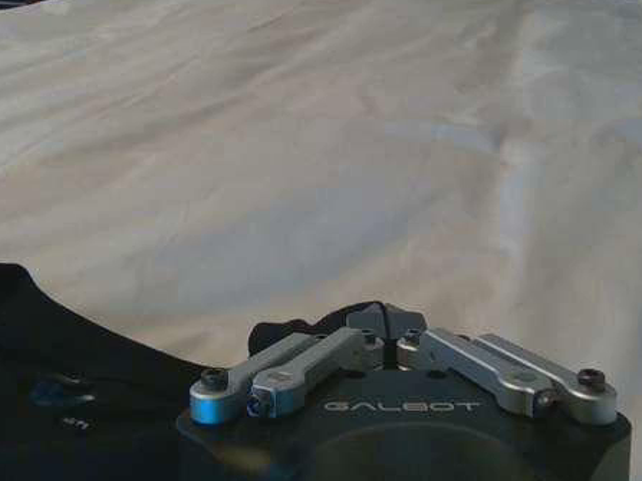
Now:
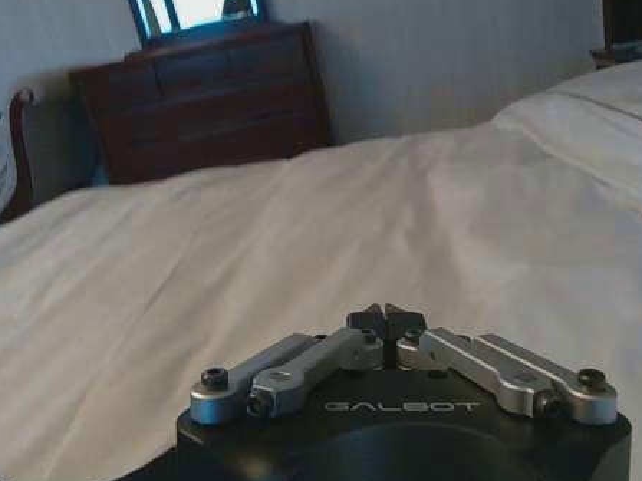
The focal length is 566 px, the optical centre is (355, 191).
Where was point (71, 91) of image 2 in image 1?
out of view
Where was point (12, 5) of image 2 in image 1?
out of view
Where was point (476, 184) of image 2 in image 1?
[564, 21]
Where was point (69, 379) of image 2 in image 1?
[177, 58]
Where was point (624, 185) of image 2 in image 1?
out of view
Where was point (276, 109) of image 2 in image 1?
out of view
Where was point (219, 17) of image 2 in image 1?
out of view
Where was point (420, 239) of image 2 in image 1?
[490, 46]
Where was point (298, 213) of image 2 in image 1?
[395, 9]
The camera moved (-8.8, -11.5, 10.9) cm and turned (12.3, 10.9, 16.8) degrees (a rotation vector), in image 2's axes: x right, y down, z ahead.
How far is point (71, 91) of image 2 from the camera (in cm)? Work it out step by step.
Match in image 1: out of view, so can't triangulate
Depth: about 269.1 cm
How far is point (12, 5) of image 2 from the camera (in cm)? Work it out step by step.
Match in image 1: out of view, so can't triangulate
Depth: about 299.1 cm
